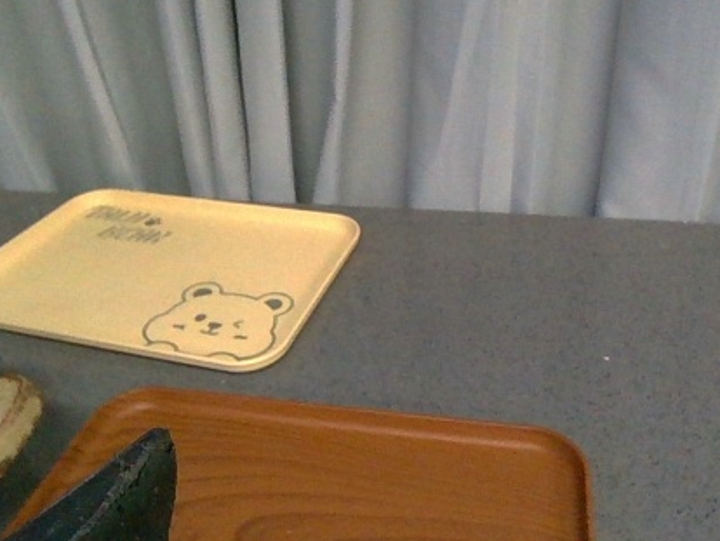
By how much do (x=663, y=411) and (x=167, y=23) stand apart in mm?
527

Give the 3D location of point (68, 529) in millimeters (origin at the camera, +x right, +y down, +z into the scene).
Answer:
(-32, 29, 77)

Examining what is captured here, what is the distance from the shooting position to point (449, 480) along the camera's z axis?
398 mm

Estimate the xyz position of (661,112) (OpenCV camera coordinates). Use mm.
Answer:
(256, -135, 575)

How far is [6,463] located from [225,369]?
0.539 ft

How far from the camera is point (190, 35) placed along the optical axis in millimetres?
651

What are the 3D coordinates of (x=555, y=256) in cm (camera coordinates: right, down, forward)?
(17.6, -1.2, 61.2)

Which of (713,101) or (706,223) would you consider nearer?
(713,101)

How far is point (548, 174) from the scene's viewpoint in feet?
2.18

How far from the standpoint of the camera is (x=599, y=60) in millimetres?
599

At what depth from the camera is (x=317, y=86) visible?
65.5 centimetres

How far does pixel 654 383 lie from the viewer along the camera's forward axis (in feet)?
1.51

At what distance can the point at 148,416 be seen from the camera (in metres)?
0.46

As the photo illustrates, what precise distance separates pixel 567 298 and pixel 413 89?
0.24 metres

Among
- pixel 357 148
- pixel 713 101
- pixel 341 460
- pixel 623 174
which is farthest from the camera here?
pixel 357 148

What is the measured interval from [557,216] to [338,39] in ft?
0.88

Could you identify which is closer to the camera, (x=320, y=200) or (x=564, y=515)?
(x=564, y=515)

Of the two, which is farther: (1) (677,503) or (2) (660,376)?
(2) (660,376)

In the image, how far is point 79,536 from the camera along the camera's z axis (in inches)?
2.99

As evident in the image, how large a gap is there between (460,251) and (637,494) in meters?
0.29

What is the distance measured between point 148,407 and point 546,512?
0.869ft

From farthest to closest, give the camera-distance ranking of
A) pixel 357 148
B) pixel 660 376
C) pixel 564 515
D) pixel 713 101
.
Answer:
pixel 357 148 > pixel 713 101 > pixel 660 376 > pixel 564 515

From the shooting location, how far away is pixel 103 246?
2.193ft
